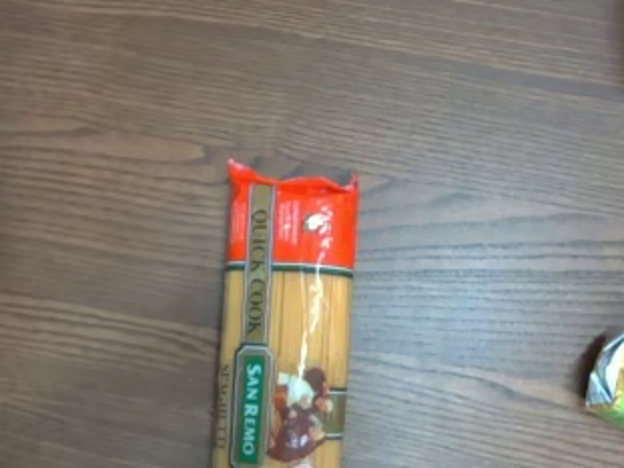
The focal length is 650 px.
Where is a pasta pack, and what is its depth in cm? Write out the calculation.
Location: (291, 240)
Endpoints: (217, 409), (343, 417)
Size in pixels = √((343 - 217)² + (417 - 409)²) = 126 px
True size ≈ 8.1 cm
Depth = focal length · true size / size in pixels = 650 · 8.1 / 126 = 41.8 cm
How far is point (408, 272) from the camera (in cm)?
44.6
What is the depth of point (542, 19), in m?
0.46
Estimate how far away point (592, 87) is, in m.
0.46
